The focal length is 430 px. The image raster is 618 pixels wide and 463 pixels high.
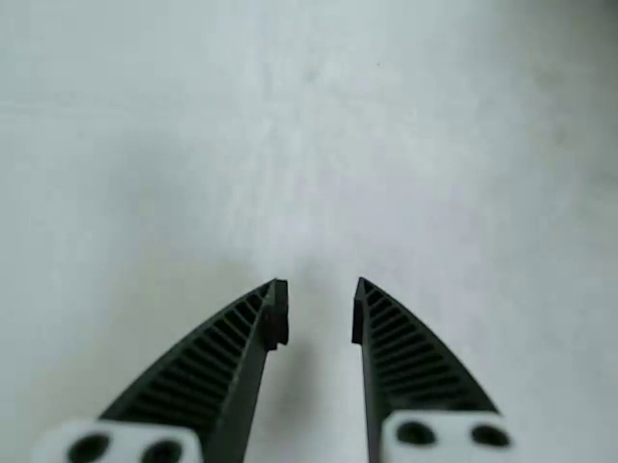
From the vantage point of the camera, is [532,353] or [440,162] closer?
[532,353]

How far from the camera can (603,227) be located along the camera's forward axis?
14.6cm

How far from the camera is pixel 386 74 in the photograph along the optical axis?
0.600 feet

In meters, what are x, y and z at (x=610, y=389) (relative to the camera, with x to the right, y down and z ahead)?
(0.091, 0.048, 0.131)

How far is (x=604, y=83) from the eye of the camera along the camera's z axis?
0.530ft

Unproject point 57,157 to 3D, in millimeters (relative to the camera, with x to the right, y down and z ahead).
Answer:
(-120, -35, 207)

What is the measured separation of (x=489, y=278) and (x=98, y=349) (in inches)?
5.86

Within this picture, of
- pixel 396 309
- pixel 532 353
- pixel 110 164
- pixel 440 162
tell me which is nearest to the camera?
pixel 396 309

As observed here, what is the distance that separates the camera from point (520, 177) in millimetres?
157

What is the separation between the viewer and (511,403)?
0.444ft

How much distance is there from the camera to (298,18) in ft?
0.665

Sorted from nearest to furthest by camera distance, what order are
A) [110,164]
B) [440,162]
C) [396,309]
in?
[396,309] < [440,162] < [110,164]

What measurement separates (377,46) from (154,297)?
0.460 feet

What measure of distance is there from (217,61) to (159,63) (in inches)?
1.21

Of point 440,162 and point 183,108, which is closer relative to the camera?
point 440,162

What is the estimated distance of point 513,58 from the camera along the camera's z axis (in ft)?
0.568

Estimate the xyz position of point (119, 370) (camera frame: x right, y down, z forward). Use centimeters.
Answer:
(-7.3, 5.3, 16.6)

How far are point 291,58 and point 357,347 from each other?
12.9 cm

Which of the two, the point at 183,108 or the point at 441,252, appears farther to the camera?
the point at 183,108

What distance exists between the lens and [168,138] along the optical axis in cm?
19.7

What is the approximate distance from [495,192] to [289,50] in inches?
4.33

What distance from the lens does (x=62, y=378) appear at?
0.559ft

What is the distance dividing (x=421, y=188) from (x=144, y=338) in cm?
12.0
